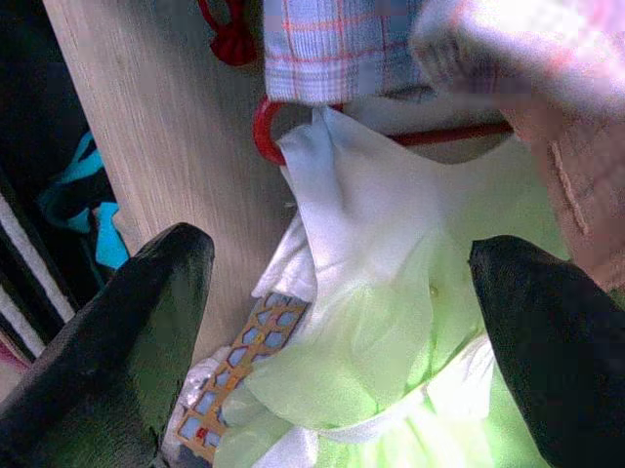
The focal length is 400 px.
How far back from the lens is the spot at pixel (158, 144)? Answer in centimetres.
Along the camera's viewing axis, the spot at pixel (158, 144) is 41.1cm out.
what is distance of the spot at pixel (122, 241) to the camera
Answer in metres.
The distance from the camera to the spot at pixel (122, 241) is 0.484m.
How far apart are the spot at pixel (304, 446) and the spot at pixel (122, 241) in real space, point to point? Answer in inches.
Measured in 3D, the distance from the spot at pixel (304, 446) to the spot at pixel (122, 241) is 13.5in.
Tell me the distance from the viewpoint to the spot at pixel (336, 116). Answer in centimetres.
The distance from the camera to the spot at pixel (336, 116) is 16.9cm.
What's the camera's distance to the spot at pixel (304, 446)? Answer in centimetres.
In camera coordinates, the spot at pixel (304, 446) has a depth of 25.8cm.
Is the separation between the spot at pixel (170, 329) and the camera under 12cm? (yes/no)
Yes
